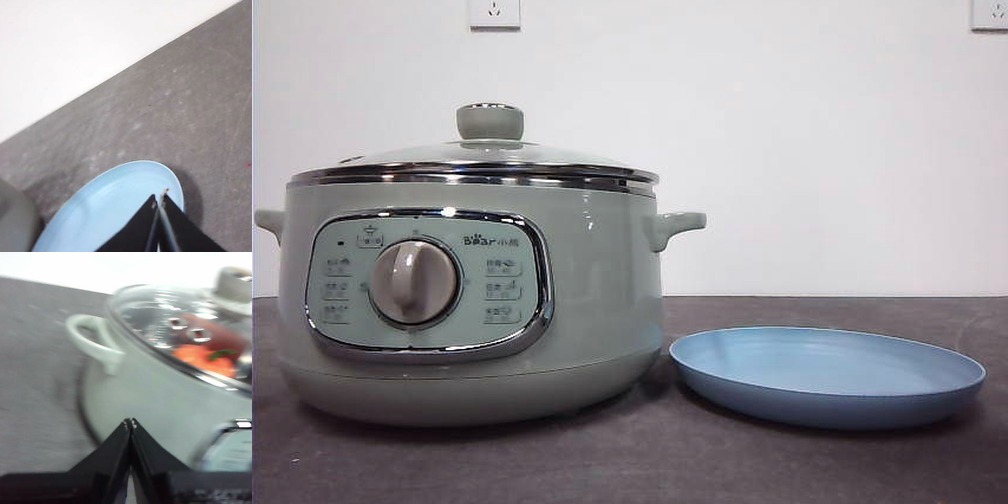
the blue plate near (103, 214) from gripper fingertips ... 0.237 m
